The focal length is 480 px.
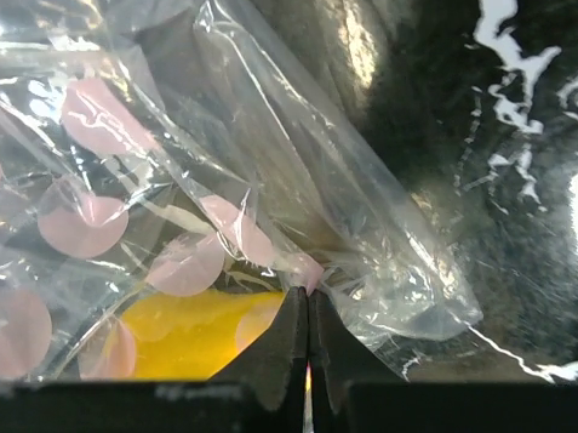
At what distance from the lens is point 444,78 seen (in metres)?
0.097

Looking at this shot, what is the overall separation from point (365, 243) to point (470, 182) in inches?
1.53

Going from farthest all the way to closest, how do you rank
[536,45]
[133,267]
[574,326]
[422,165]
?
[133,267] → [574,326] → [422,165] → [536,45]

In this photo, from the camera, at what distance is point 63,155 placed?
160 millimetres

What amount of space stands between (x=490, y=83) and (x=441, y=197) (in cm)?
3.4

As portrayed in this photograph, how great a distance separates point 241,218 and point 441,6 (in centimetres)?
8.4

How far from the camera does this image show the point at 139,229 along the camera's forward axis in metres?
0.162

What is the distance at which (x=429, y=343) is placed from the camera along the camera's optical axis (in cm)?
17.3

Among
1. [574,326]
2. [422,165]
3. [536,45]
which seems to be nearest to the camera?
[536,45]

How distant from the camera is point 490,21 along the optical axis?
86 millimetres

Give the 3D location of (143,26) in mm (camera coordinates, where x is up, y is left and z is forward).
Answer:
(45, 35, 117)

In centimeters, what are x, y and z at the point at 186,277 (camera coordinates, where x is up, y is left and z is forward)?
(-2.1, 3.5, 16.3)

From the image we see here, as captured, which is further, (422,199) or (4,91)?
(4,91)

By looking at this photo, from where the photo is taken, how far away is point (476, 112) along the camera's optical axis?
0.099 meters

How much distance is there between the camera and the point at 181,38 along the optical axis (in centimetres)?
11.5

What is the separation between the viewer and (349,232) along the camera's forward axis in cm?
14.0

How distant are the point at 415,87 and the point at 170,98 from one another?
0.065 meters

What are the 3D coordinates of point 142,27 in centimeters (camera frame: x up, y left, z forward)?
(4.5, 3.5, 11.7)

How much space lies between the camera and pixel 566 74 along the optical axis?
0.087m

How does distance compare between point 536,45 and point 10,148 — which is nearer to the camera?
point 536,45

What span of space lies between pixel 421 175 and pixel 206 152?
0.197 ft

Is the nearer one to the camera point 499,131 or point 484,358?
point 499,131

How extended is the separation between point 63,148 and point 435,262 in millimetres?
124
